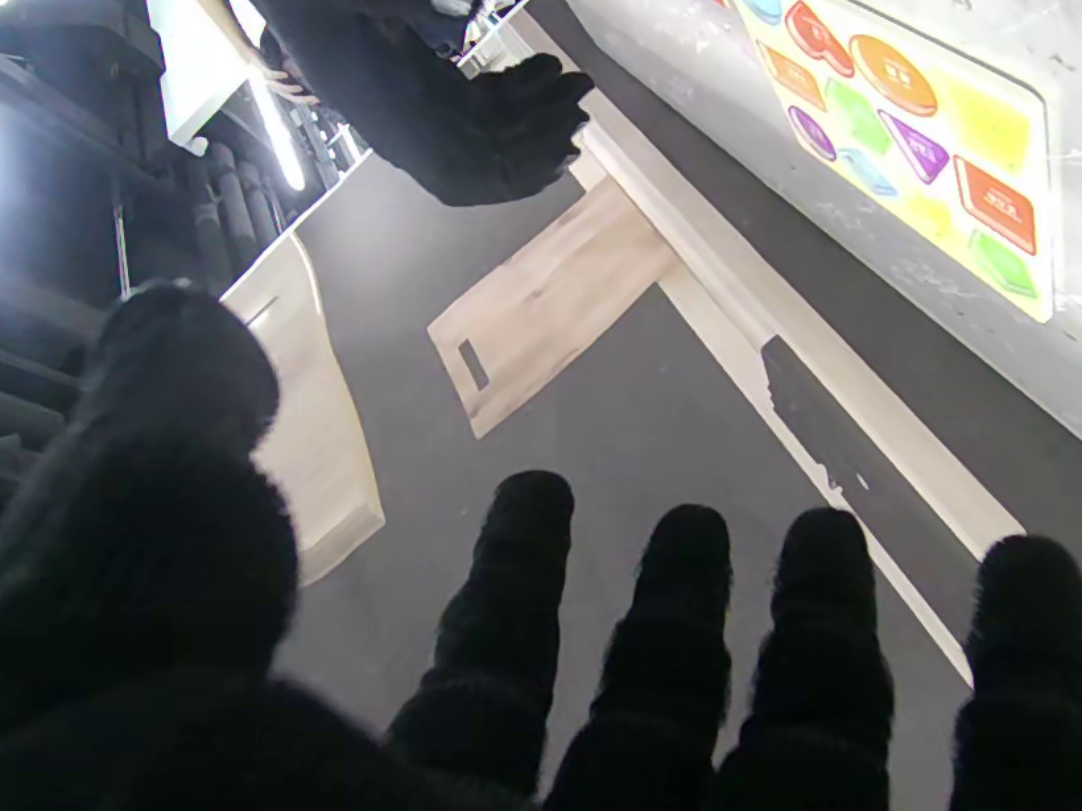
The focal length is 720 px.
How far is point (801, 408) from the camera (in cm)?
63.0
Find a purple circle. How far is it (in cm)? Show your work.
Location: (809, 129)
Endpoints: (788, 108), (835, 156)
Apparent size = √((835 − 788)² + (156 − 108)²) = 67 px
True size ≈ 4.4 cm
Distance = focal length × true size ÷ apparent size = 720 × 4.4 ÷ 67 = 47.3 cm
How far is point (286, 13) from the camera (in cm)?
27.9
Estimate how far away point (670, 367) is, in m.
0.720
